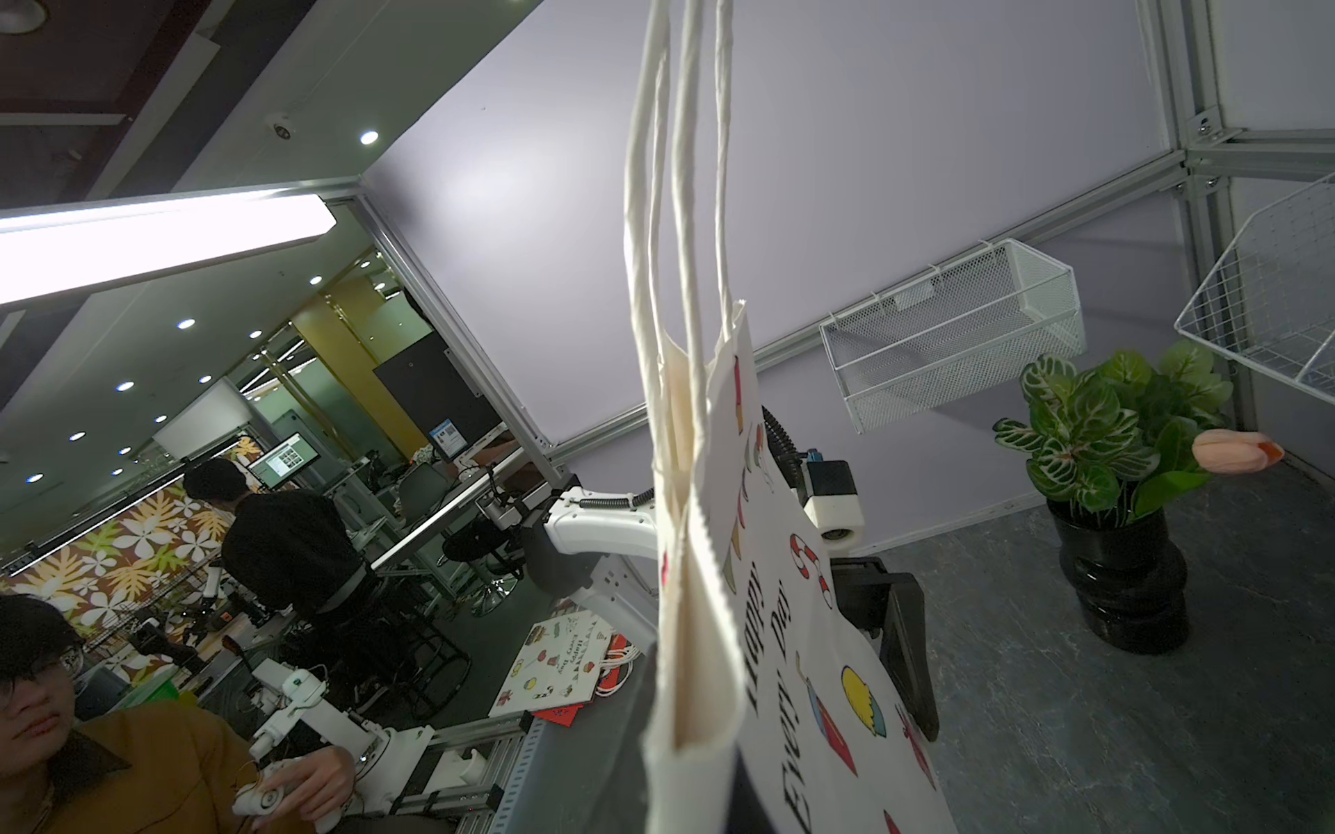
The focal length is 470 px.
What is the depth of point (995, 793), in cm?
49.1
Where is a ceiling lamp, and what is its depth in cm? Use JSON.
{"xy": [150, 241], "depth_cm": 48.7}
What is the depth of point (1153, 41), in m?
0.512
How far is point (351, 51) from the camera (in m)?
2.278
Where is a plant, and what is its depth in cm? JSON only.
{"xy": [1119, 418], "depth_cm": 42.5}
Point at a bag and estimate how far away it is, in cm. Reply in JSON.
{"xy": [786, 742], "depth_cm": 6.8}
